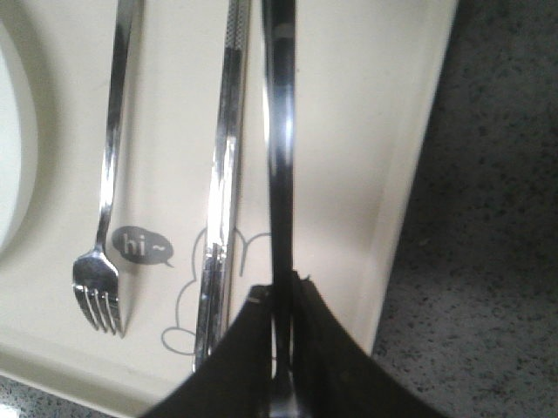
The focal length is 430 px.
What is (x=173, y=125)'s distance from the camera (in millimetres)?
194

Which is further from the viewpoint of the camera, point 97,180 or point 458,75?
point 97,180

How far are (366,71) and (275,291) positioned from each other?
0.335 ft

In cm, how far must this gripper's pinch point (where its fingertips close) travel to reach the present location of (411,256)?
8.4

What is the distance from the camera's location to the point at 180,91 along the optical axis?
190 millimetres

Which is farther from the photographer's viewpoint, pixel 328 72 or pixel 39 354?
pixel 39 354

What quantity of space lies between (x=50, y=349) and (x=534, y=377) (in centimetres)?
23.4

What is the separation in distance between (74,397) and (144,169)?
0.123 metres

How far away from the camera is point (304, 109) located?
17.9 cm

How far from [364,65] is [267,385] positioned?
129 mm

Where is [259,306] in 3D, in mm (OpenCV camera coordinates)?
(-4, 24, 98)

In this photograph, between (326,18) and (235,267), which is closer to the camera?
(326,18)

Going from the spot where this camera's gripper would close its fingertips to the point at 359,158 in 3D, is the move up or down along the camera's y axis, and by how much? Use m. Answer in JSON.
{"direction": "up", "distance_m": 0.049}

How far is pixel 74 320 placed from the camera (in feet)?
0.747

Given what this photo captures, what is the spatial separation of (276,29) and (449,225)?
0.387ft

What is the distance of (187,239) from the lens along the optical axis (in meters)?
0.203

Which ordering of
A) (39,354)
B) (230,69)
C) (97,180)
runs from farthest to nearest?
(39,354) > (97,180) > (230,69)

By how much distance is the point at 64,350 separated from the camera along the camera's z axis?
231 mm

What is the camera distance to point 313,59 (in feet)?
0.574

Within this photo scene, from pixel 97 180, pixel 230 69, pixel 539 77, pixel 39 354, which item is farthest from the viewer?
pixel 39 354

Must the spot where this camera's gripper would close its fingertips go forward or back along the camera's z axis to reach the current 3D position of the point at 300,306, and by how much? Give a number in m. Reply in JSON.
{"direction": "back", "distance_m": 0.019}

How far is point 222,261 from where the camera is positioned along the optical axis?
7.89 inches

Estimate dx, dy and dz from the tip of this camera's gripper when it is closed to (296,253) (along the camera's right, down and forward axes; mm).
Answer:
(6, -7, 75)

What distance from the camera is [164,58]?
18.9cm

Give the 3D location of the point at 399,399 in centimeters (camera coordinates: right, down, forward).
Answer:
(1.8, 3.0, 6.4)

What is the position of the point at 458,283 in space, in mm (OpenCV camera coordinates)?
(75, 35, 178)

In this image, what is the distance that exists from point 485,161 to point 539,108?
0.086ft
